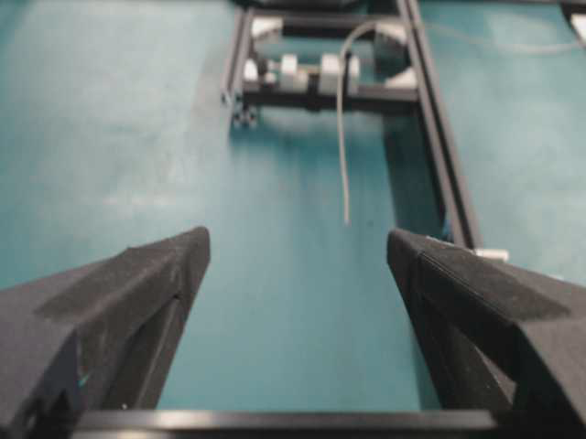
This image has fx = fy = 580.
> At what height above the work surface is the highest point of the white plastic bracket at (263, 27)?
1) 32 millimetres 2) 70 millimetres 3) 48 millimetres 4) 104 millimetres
1
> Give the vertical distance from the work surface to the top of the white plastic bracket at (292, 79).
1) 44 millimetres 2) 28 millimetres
1
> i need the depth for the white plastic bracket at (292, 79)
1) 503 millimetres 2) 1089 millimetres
1
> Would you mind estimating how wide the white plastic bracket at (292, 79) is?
23 millimetres.
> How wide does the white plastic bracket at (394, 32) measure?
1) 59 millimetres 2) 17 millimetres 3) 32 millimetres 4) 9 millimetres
3
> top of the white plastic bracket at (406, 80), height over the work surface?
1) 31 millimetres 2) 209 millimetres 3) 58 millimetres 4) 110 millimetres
1
